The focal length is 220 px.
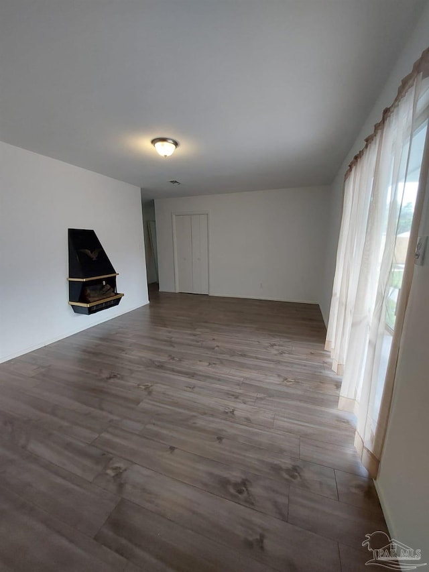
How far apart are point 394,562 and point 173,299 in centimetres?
494

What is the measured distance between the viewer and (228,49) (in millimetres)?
1293

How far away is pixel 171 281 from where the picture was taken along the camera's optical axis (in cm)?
618

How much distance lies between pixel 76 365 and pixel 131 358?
616mm

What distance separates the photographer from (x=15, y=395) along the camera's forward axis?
6.73 feet

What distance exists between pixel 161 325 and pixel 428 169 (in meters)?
3.55

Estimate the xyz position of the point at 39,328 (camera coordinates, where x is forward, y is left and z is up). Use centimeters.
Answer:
(303, 239, -58)

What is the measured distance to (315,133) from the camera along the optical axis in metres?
2.31

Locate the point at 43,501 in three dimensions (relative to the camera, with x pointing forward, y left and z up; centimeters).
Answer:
(120, 92, -117)

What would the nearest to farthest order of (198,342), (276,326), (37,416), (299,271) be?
(37,416), (198,342), (276,326), (299,271)

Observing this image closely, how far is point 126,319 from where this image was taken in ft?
13.5

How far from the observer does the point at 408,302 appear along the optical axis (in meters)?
1.05

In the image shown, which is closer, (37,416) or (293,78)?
(293,78)

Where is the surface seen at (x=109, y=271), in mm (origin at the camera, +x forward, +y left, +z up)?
(3768, 1782, 251)

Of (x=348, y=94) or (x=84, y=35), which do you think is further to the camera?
(x=348, y=94)

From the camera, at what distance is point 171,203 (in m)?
5.77

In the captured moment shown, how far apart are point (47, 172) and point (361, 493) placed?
4424 mm

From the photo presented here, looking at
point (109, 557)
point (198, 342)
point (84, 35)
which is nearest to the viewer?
point (109, 557)

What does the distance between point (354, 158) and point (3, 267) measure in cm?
404

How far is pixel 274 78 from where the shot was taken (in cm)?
152

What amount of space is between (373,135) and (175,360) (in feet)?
9.11

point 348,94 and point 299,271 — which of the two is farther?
point 299,271

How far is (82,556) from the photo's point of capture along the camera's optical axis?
0.98m
